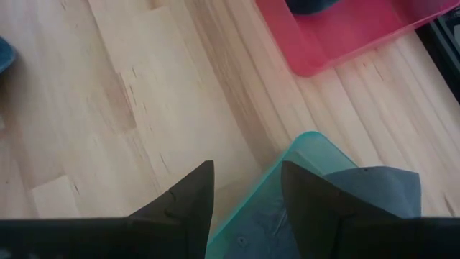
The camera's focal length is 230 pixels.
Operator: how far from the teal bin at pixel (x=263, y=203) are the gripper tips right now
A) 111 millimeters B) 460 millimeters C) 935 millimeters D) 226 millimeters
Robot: A
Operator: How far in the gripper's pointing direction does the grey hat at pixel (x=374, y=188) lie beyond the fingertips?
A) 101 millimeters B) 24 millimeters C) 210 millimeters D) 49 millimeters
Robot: D
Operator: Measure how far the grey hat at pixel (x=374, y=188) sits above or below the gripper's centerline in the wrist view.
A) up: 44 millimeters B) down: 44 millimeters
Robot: B
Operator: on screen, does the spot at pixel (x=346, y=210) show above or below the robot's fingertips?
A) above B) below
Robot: B
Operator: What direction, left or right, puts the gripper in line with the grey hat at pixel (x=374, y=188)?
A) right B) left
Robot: A
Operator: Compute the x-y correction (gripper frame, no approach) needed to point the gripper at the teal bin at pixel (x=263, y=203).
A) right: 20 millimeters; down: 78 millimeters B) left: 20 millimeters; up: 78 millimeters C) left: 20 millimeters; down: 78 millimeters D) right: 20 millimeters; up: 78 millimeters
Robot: A
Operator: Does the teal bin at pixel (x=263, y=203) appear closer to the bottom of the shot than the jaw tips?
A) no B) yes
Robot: B
